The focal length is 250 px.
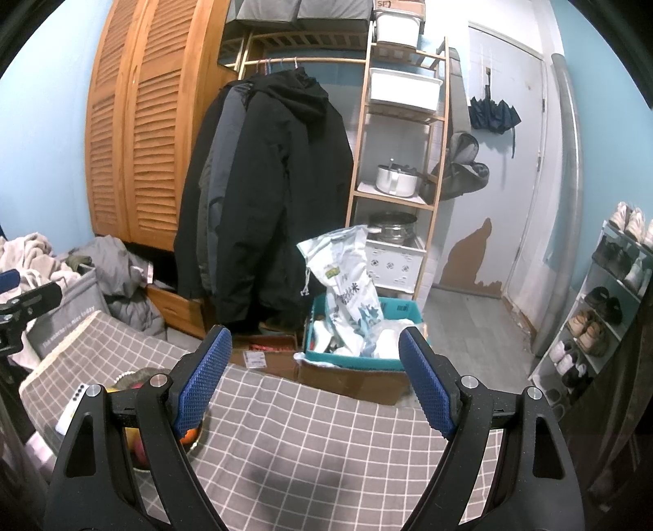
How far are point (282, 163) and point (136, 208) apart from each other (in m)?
0.652

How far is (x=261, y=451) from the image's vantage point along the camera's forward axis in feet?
1.106

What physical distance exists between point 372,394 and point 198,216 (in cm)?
73.2

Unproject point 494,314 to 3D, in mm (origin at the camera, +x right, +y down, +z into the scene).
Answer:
(1241, 350, 1406)

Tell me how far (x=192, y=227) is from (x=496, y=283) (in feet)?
6.507

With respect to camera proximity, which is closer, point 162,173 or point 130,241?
point 162,173

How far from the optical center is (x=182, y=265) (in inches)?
29.29

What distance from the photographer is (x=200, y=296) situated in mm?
774

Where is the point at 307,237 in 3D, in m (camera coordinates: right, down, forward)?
(-0.024, -0.073, 0.697)

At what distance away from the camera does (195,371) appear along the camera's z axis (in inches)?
2.96

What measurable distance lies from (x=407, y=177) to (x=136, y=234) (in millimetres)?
1077

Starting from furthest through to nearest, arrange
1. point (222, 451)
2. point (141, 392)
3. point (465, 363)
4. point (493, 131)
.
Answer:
point (493, 131)
point (465, 363)
point (222, 451)
point (141, 392)

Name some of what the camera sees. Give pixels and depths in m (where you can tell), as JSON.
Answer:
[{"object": "shoe rack", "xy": [604, 294]}, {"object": "bowl", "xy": [139, 374], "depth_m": 0.414}]

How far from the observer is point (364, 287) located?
76.3 cm

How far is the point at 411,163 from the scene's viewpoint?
38.27 inches

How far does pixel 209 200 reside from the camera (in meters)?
0.636

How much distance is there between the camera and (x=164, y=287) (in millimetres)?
1010

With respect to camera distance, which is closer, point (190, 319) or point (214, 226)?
point (214, 226)
